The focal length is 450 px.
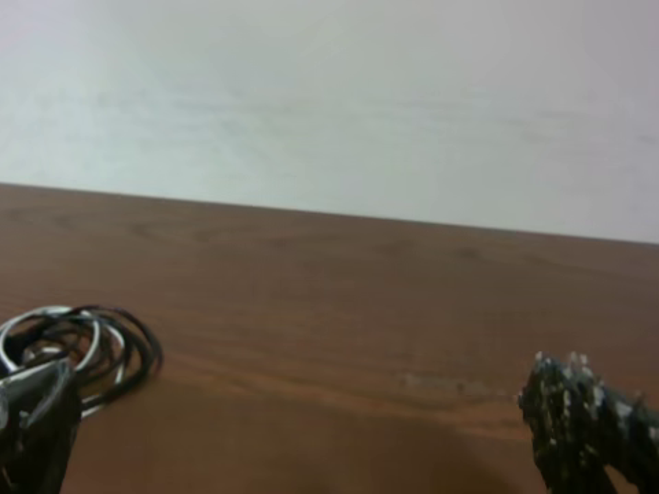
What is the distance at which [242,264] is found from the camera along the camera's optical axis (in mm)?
505

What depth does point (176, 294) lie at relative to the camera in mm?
446

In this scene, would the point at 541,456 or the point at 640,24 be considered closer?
the point at 541,456

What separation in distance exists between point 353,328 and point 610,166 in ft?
1.279

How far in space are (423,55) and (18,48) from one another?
56.0cm

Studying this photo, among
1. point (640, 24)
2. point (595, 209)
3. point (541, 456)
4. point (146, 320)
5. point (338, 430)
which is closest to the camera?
point (541, 456)

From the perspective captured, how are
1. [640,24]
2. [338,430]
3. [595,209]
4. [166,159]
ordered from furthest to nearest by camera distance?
[166,159], [595,209], [640,24], [338,430]

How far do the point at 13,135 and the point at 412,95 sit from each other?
60.8cm

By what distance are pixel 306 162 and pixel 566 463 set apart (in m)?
0.555

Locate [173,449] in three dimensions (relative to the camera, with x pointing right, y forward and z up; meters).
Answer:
(-0.105, 0.290, -0.136)

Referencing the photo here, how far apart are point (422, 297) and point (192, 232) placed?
11.82 inches

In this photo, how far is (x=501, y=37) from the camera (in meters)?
0.516

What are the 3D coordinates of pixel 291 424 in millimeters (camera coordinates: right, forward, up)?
(-27, 315, -126)

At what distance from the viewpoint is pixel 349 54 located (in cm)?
54.3

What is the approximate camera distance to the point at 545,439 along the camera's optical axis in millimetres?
92

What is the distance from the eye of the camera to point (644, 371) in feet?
1.266

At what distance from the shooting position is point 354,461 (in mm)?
293

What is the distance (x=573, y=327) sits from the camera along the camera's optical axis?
1.422 ft

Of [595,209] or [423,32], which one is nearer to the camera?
[423,32]

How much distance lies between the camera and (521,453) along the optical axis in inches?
12.10

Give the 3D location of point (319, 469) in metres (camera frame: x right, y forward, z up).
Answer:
(-0.007, 0.286, -0.143)

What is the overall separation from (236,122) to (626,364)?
506 millimetres
